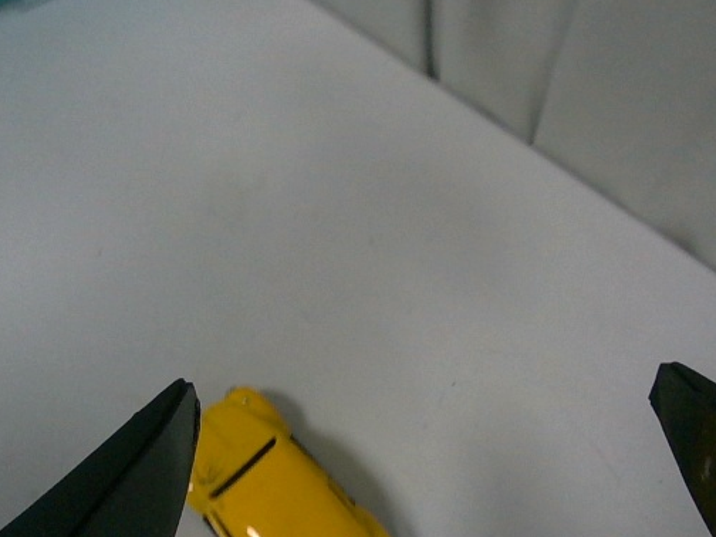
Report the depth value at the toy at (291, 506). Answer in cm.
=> The range from the camera to the toy at (291, 506) is 19.1 centimetres.
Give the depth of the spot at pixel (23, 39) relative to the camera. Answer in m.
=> From the lens, the spot at pixel (23, 39) is about 0.414 metres away.
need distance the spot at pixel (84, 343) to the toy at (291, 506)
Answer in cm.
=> The estimated distance from the toy at (291, 506) to the spot at pixel (84, 343) is 14.5 centimetres.
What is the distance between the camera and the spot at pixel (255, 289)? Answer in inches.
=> The depth of the spot at pixel (255, 289) is 11.5 inches.
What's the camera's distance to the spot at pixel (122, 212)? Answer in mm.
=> The estimated depth of the spot at pixel (122, 212) from the camera is 322 millimetres.
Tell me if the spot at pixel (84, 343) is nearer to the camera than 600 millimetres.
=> yes
